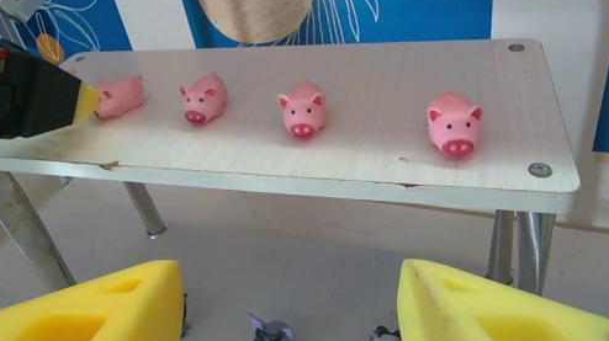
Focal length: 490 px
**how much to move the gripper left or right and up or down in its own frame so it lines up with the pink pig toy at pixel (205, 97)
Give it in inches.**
left 2.6 in, then down 3.5 in

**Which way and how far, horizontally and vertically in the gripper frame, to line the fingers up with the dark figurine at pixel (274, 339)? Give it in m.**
left 0.013 m, then down 0.340 m

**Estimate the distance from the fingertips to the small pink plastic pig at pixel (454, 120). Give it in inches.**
8.9 in

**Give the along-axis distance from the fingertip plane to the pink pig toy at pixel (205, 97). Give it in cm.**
27.6 cm

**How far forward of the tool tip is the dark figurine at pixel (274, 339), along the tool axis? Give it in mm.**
252 mm

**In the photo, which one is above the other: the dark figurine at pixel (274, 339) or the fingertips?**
the fingertips

